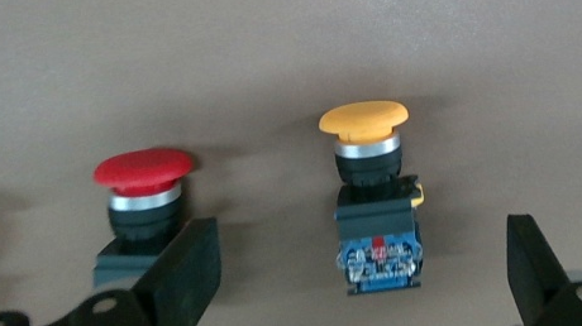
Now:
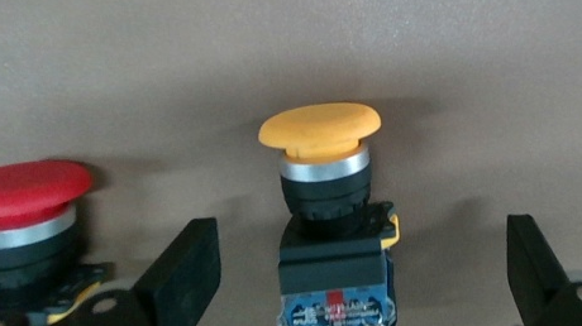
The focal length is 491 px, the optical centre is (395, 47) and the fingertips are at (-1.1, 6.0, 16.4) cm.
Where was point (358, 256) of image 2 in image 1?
[394, 212]
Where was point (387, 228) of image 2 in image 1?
[415, 191]
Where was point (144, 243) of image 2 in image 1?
[228, 211]
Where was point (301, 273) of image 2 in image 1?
[353, 225]
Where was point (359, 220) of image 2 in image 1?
[394, 187]
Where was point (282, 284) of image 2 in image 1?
[339, 233]
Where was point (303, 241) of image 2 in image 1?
[353, 202]
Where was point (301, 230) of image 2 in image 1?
[352, 193]
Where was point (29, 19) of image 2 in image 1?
[136, 44]
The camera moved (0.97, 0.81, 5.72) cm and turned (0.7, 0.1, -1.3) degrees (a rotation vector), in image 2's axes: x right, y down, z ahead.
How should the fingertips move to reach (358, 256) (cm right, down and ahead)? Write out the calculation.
In image 1: (394, 212)
Lens distortion: small
With the camera's turn undone = (394, 212) rotated by (-0.7, -0.1, 1.3) degrees = (389, 219)
Disparity in y = 219 - 256 = -37 px
Pixels from centre = 219 - 47 = 172 px
Depth = (focal length * move down - pixels from centre * move ahead) / disparity = (491 * 0.81 - 172 * 5.72) / (-37) = (397.71 - 983.84) / (-37) = -586.13 / (-37) = 15.8 cm
Right of the camera = (x - centre x) * depth / focal length = (358 - 395) * 15.8 / 491 = -1.2 cm
Down from the camera = (y - centre y) * depth / focal length = (256 - 47) * 15.8 / 491 = 6.7 cm
Offset = (right, down, depth) - fingertips = (-1.2, 6.7, 15.8) - (-1.1, 6.0, 16.4) = (-0.1, 0.7, -0.6) cm
Is that point where the fingertips would close? yes
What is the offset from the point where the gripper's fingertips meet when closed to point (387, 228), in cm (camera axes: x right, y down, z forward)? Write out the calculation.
In image 1: (415, 191)
Lens distortion: small
With the camera's turn undone = (415, 191) rotated by (-0.7, -0.1, 1.3) degrees = (411, 198)
Disparity in y = 198 - 228 = -30 px
Pixels from centre = 198 - 47 = 151 px
Depth = (focal length * move down - pixels from centre * move ahead) / disparity = (491 * 0.81 - 151 * 5.72) / (-30) = (397.71 - 863.72) / (-30) = -466.01 / (-30) = 15.5 cm
Right of the camera = (x - centre x) * depth / focal length = (387 - 395) * 15.5 / 491 = -0.3 cm
Down from the camera = (y - centre y) * depth / focal length = (228 - 47) * 15.5 / 491 = 5.7 cm
Offset = (right, down, depth) - fingertips = (-0.3, 5.7, 15.5) - (-1.1, 6.0, 16.4) = (0.8, -0.3, -0.9) cm
Is that point where the fingertips would close? yes
